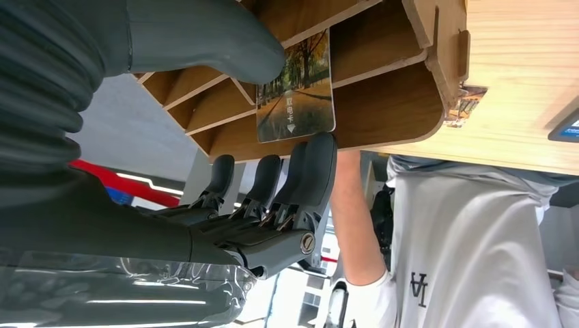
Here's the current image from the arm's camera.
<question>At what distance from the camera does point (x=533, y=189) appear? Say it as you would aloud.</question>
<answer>fifty-two centimetres</answer>
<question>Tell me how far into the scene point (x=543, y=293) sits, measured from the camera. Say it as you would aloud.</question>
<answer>forty-six centimetres</answer>
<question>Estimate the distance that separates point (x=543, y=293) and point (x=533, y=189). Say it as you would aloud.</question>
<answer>seventeen centimetres</answer>
